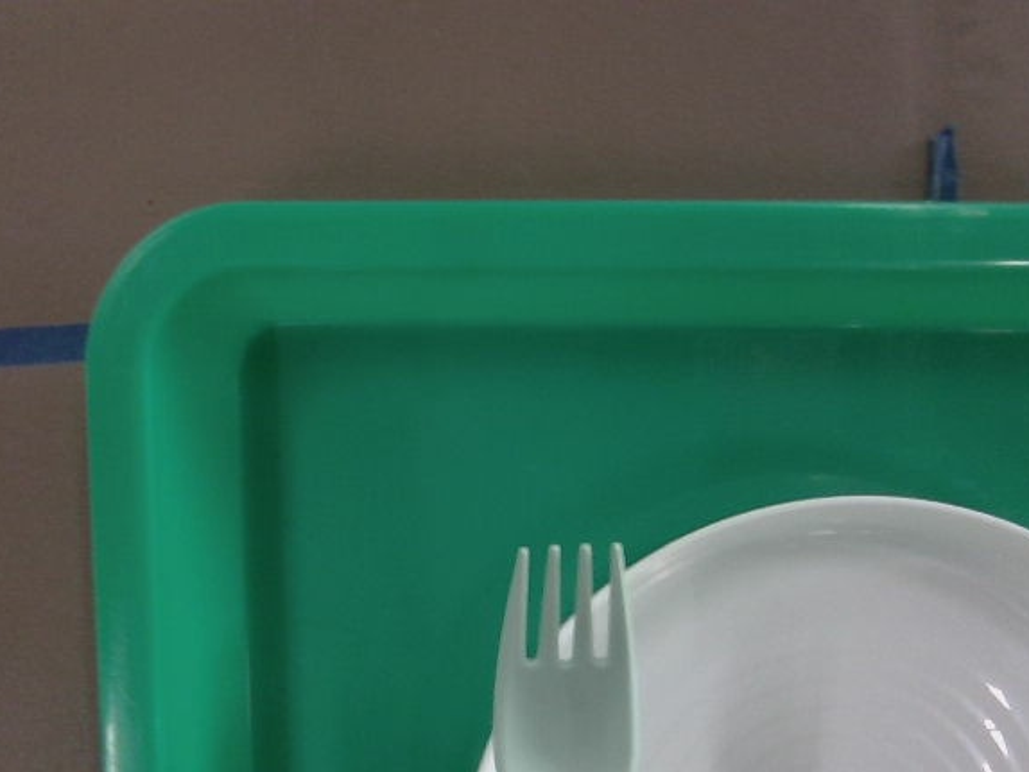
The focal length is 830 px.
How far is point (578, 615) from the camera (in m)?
0.162
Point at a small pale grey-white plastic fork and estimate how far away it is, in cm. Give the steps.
Location: (565, 708)
Edges: (495, 702), (633, 702)
Size in the image = 633 - 495 = 138 px
Real size ~ 2.4 cm
Depth = focal length * real size / size in the image = 830 * 2.4 / 138 = 14.4 cm
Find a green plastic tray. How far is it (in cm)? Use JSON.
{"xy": [354, 402], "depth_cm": 21.0}
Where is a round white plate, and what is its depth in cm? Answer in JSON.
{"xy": [859, 663], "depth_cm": 20.4}
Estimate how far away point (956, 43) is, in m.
0.205
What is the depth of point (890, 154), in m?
0.207
